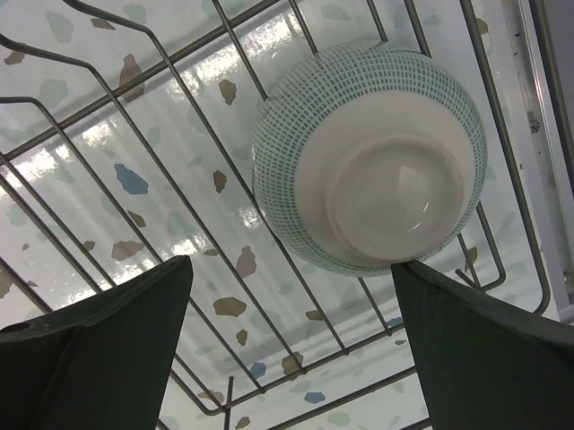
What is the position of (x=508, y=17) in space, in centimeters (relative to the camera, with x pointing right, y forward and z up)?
(11.1, 18.1, 10.6)

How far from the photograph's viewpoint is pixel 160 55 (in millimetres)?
167

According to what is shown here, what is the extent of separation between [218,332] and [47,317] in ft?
0.538

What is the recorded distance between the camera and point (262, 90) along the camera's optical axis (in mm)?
183

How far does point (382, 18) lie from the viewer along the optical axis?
176 millimetres

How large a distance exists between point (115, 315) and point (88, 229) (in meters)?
0.143

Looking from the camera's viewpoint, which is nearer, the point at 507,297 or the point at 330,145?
the point at 330,145

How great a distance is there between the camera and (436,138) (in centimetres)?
11.7

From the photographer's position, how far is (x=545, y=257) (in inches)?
9.65

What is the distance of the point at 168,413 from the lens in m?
0.263

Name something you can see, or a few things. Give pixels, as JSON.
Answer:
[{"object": "rack wires", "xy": [301, 368]}]

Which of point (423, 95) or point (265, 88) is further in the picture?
point (265, 88)

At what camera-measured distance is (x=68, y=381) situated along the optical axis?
6.9 cm

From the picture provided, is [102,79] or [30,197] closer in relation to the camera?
[102,79]

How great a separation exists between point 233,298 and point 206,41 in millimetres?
151

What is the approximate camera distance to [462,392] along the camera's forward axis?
8.8cm

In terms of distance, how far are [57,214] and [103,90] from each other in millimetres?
78

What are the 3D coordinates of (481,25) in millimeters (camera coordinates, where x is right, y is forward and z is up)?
(97, 181, 101)
